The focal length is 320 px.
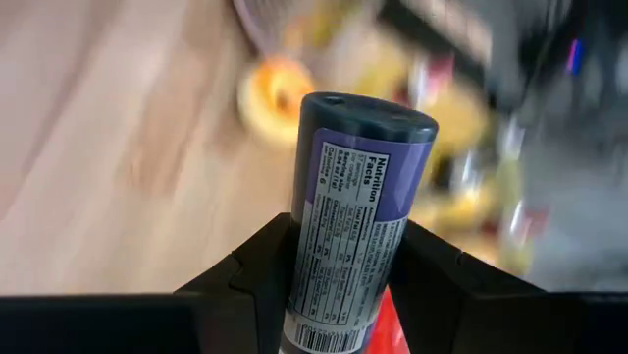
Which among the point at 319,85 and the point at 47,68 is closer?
the point at 47,68

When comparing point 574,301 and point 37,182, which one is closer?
point 574,301

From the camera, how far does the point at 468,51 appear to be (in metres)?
0.55

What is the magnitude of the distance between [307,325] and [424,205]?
26.8 centimetres

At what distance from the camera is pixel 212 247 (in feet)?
0.82

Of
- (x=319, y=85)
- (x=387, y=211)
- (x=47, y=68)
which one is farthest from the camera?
(x=319, y=85)

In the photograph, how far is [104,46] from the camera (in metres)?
0.25

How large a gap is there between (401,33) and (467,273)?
1.552 ft

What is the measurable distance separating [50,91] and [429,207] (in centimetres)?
33.4

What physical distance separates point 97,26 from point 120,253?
0.588ft

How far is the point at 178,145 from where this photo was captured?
258 millimetres

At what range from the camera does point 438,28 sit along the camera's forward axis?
0.52 metres

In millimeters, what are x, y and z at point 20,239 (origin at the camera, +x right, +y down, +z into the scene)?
(-177, 40, 190)

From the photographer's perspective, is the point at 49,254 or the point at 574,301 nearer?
the point at 574,301

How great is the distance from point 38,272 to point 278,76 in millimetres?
227

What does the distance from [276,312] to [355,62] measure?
1.242 feet

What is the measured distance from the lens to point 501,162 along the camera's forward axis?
1.241 feet

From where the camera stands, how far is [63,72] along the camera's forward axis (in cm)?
22.8

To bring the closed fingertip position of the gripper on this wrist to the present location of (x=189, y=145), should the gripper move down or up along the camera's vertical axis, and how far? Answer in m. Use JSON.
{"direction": "up", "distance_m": 0.042}

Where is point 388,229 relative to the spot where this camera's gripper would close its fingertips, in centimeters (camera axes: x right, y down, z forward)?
(0.8, -0.5, -3.0)

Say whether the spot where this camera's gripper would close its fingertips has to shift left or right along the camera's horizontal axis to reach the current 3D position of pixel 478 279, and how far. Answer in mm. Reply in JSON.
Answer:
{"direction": "right", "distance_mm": 21}

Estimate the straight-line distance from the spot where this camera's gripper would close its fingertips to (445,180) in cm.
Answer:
23.1

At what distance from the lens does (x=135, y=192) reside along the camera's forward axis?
0.759 ft

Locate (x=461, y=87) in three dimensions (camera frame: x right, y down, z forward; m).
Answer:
(0.242, -0.142, 0.517)

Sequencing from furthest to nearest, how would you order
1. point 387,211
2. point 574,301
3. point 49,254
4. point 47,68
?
point 47,68 → point 49,254 → point 387,211 → point 574,301

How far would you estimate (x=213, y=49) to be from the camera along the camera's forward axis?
11.85 inches

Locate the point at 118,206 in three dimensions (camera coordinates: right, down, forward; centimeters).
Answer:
(-13.8, 2.3, 22.3)
